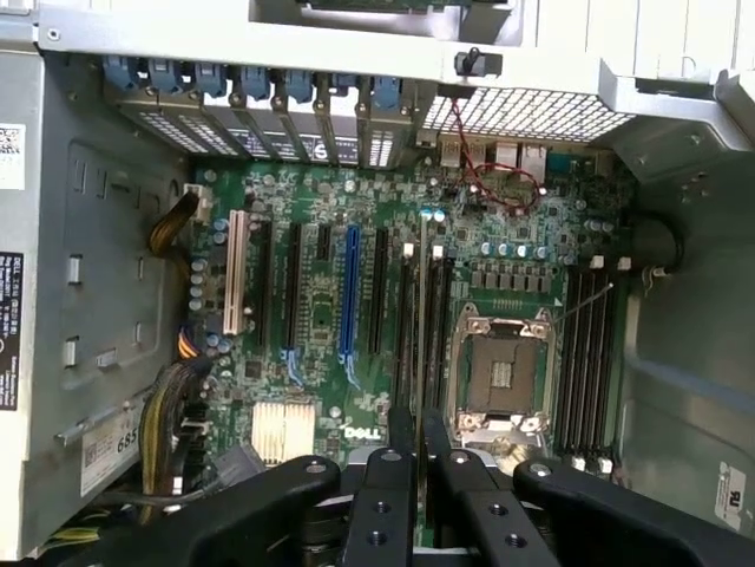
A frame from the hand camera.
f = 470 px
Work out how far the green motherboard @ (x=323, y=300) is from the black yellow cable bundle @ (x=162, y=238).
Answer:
roughly 11.7 cm
